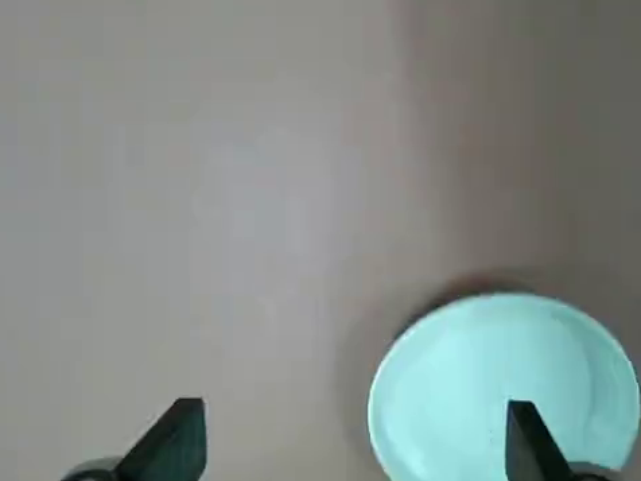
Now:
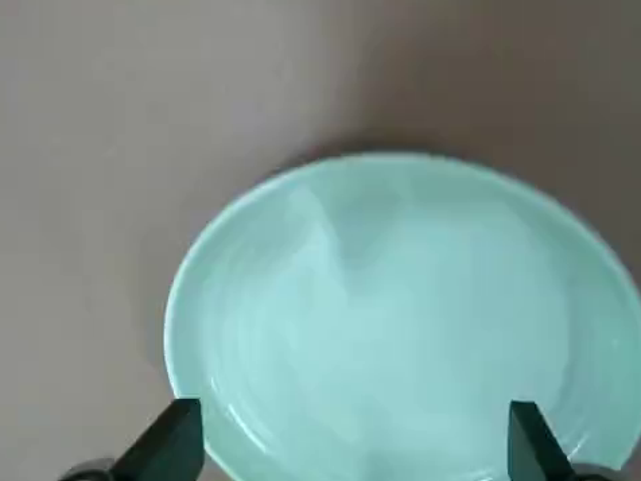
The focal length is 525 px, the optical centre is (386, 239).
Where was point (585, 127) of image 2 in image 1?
[589, 279]
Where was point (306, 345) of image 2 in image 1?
[443, 406]
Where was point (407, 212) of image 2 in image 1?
[502, 327]
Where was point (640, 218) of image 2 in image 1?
[622, 322]
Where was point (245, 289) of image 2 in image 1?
[412, 375]
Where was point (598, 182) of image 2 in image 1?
[599, 305]
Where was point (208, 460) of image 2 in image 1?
out of view
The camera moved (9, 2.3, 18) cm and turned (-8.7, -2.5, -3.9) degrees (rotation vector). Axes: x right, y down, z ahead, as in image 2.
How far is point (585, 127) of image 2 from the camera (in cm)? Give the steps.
Same point in image 1: (589, 279)
Lens distortion: small
Corrected for the turn = (589, 279) rotated by (8.7, 2.5, 3.9) degrees = (615, 214)
Parallax in y = 214 - 127 = 87 px
Pixels from centre = 214 - 239 = -25 px
Depth = (focal length × move down - pixels from centre × move ahead) / parallax = (525 × 2.3 - (-25) × 18) / 87 = (1207.5 - (-450)) / 87 = 1657.5 / 87 = 19.1 cm
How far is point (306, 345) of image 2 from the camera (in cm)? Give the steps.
Same point in image 1: (443, 406)
Lens distortion: small
Corrected for the turn = (443, 406) rotated by (8.7, 2.5, 3.9) degrees = (455, 326)
Parallax in x = 455 - 306 = 149 px
Pixels from centre = 455 - 386 = 69 px
Depth = (focal length × move right - pixels from centre × move ahead) / parallax = (525 × 9 - 69 × 18) / 149 = (4725 - 1242) / 149 = 3483 / 149 = 23.4 cm
